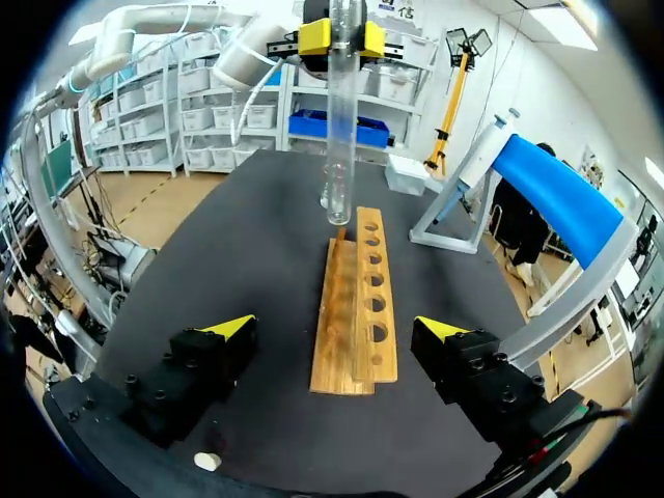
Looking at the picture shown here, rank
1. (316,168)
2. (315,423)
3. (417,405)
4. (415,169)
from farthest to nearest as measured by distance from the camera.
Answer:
1. (316,168)
2. (415,169)
3. (417,405)
4. (315,423)

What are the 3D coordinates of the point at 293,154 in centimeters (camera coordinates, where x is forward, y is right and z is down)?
(69.8, -14.8, -30.2)

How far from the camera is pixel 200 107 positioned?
188.4cm

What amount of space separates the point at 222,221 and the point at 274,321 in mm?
236

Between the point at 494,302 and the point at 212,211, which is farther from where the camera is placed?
the point at 212,211

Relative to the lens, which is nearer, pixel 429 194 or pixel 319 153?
pixel 429 194

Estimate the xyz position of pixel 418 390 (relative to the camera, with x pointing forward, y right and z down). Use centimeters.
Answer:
(20.3, 9.7, 17.6)

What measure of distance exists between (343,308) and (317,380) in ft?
0.326

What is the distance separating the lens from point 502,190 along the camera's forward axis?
123.9 cm

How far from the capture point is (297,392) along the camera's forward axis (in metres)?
0.191

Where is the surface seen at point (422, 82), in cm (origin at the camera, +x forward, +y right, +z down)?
(155.7, 82.3, -152.5)

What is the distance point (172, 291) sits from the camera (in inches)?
9.90

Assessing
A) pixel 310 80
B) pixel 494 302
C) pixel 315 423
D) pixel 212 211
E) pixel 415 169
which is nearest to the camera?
pixel 315 423

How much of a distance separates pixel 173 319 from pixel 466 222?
2.170 feet

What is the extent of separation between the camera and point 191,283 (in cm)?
26.9

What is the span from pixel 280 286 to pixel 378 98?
174.8 cm

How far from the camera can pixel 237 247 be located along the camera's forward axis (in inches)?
13.39

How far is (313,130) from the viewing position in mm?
1642

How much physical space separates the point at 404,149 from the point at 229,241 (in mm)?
1826

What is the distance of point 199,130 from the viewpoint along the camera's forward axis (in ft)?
5.438

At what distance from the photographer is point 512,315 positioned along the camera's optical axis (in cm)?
29.5

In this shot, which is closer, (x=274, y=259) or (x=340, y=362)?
(x=340, y=362)

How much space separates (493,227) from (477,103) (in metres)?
1.481
